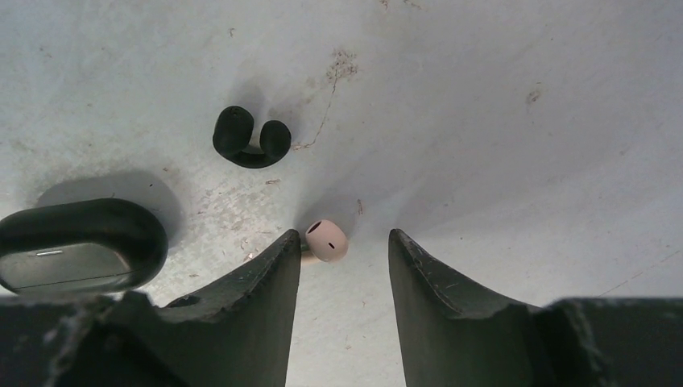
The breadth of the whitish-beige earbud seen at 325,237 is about 0.018 m.
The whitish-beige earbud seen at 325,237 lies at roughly 0.147 m from the camera.
